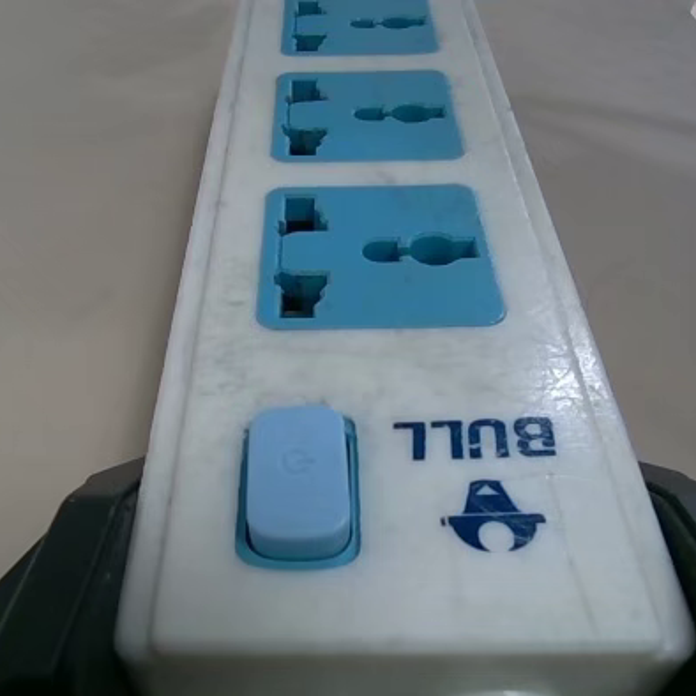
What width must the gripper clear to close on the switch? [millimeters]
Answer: Around 10 mm.
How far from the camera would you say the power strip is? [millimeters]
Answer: Around 69 mm.
